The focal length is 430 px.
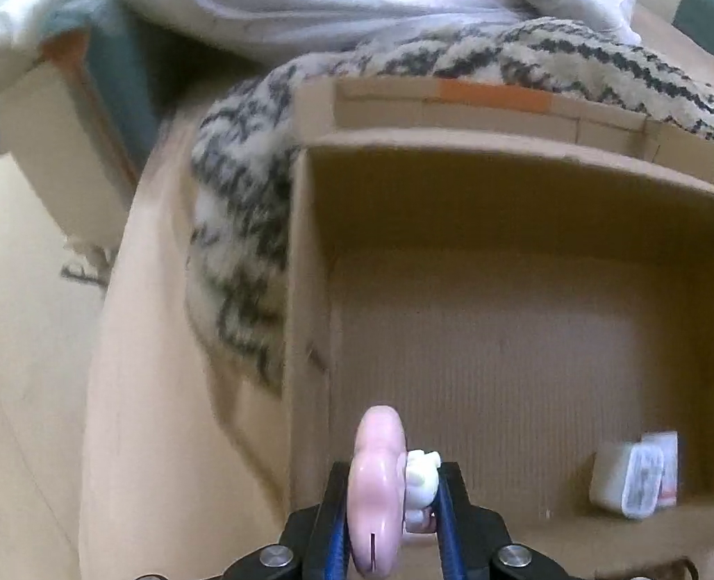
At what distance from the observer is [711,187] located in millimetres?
179

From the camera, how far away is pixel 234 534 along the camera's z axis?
213mm

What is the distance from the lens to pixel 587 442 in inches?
9.06

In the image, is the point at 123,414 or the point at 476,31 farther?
the point at 476,31

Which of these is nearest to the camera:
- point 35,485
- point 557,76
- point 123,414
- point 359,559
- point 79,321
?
point 359,559

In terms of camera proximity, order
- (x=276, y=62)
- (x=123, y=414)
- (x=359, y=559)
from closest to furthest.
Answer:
(x=359, y=559)
(x=123, y=414)
(x=276, y=62)

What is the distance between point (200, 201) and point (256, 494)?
0.198 meters

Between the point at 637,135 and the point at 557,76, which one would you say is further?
the point at 557,76

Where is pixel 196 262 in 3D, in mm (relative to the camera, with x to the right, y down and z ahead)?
(-112, -22, 287)

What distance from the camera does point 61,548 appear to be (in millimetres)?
601

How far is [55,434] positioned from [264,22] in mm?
882

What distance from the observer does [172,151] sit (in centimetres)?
44.9

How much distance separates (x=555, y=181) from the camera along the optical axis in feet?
0.641

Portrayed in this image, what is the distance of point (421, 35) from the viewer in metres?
0.431

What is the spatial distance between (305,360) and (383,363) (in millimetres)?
90

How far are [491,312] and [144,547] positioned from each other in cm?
26.8

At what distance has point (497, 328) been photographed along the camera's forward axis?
10.19 inches

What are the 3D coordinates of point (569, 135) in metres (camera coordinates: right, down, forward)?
(0.184, -0.146, 0.333)

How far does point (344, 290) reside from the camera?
0.889 ft

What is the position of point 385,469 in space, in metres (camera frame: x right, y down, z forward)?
(0.006, 0.040, 0.089)

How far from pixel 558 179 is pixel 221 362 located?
0.770 ft

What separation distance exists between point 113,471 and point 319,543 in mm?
241

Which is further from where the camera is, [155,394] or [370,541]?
[155,394]
